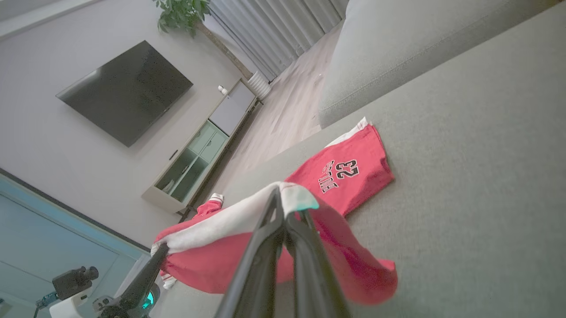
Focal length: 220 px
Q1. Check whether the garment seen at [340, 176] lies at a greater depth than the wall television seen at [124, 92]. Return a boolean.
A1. False

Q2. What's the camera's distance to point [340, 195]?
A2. Roughly 29 centimeters

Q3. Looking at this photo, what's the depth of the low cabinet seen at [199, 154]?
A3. Roughly 240 centimeters

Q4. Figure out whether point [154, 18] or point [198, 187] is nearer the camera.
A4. Point [198, 187]

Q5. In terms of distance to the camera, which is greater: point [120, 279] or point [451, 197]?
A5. Point [120, 279]

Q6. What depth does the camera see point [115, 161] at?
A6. Roughly 215 centimeters

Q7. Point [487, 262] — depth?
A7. Roughly 16 centimeters

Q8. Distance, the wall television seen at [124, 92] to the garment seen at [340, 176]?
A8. Roughly 281 centimeters

